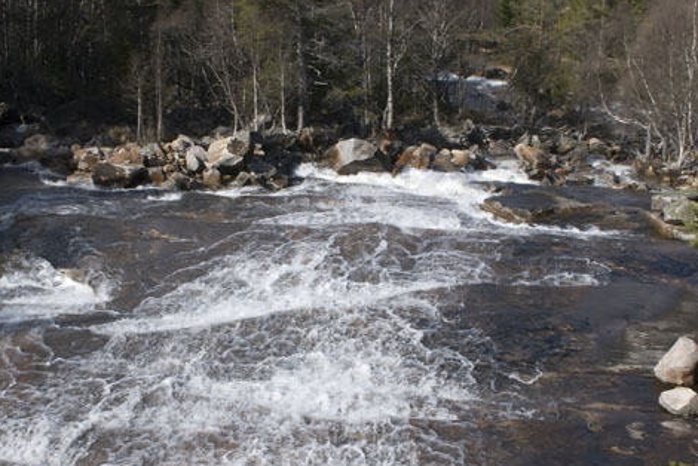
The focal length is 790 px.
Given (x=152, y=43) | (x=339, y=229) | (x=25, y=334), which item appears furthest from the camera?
(x=152, y=43)

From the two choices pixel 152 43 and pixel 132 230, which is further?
pixel 152 43

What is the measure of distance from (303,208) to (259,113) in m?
13.6

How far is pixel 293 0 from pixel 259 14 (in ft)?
5.12

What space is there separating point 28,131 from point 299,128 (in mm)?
12304

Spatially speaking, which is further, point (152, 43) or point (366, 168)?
point (152, 43)

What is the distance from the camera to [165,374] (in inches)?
515

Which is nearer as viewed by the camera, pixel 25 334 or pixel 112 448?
pixel 112 448

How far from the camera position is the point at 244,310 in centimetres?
1603

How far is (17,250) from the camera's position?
19.1 metres

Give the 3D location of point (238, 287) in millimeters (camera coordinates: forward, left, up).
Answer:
(17249, 2438, -1193)

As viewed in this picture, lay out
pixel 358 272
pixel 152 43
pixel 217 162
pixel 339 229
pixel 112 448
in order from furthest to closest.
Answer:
1. pixel 152 43
2. pixel 217 162
3. pixel 339 229
4. pixel 358 272
5. pixel 112 448

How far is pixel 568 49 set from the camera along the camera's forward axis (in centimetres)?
4173

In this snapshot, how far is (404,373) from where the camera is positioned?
13.4 metres

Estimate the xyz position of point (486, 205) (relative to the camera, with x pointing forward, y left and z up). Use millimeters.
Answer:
(24599, -4184, 829)

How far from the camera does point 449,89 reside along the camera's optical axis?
153ft

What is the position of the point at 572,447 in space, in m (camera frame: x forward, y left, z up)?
(11.50, -3.21, -3.10)

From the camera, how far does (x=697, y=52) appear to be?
3267 cm

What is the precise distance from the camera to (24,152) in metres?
30.6

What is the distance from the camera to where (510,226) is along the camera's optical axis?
2303 cm

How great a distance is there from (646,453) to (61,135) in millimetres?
31037

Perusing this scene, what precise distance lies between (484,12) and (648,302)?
36.9 meters

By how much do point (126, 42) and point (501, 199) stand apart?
862 inches
